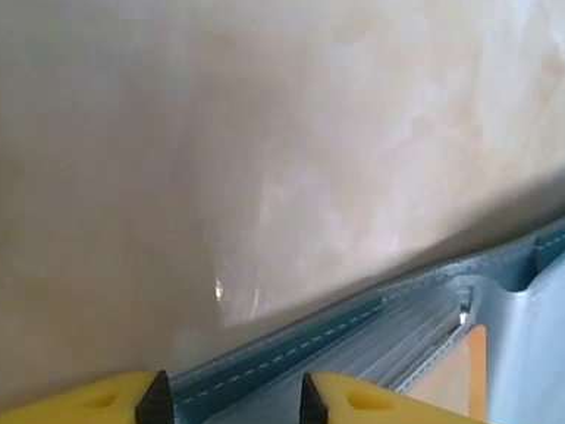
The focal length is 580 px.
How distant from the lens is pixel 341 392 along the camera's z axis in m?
0.083

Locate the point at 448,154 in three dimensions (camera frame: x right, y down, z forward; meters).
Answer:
(0.033, -0.012, 0.120)

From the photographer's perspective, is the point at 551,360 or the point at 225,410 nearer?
the point at 225,410

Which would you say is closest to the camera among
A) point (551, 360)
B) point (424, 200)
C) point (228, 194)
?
point (228, 194)

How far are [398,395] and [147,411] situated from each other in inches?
1.39

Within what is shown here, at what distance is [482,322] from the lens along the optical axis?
0.130 m

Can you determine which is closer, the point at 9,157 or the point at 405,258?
the point at 9,157

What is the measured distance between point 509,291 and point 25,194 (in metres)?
0.106

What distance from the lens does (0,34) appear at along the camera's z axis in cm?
6.3

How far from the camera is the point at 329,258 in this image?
0.360ft

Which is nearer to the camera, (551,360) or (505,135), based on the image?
(505,135)

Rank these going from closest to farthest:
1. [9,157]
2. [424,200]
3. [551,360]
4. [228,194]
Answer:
[9,157], [228,194], [424,200], [551,360]

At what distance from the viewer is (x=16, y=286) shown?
75 mm

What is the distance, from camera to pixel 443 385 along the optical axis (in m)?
0.121

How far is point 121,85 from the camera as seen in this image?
0.243 ft

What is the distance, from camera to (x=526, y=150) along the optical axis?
137 millimetres

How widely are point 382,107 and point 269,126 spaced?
0.081ft

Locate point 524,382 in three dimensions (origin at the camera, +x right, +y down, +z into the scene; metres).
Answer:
(0.058, 0.041, 0.147)

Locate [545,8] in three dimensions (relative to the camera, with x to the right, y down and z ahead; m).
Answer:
(0.054, -0.042, 0.123)

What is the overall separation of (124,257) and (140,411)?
0.84 inches

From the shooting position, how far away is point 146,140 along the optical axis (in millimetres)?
79
